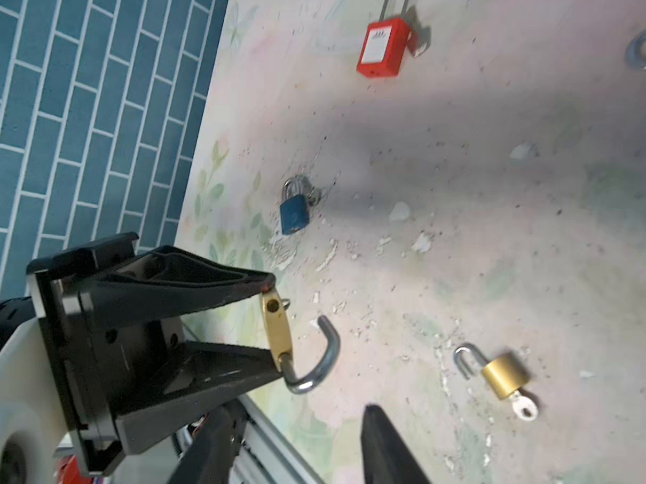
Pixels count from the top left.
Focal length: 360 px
lateral and vertical end effector move to the red padlock seen at (390, 33) = 98 millimeters right, 81 millimeters up
forward TCP travel left to the red padlock seen at (390, 33) = 312 millimeters
L/R of the blue padlock seen at (297, 191) w.r.t. gripper = right
forward reach from the jaw tips to the blue padlock seen at (297, 191) = 340 millimeters
the small brass padlock seen at (503, 371) left/right of gripper = right
